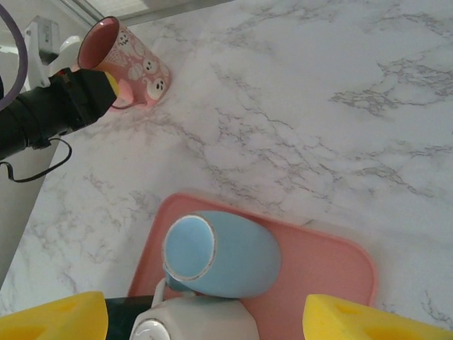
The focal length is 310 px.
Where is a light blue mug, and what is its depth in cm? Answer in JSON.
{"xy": [220, 253], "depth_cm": 24.4}
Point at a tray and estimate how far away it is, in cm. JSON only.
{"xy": [322, 263], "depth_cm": 28.9}
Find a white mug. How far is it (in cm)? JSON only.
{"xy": [192, 334], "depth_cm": 23.7}
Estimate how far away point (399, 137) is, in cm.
28.5
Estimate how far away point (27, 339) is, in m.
0.071
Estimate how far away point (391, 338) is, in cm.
7.0
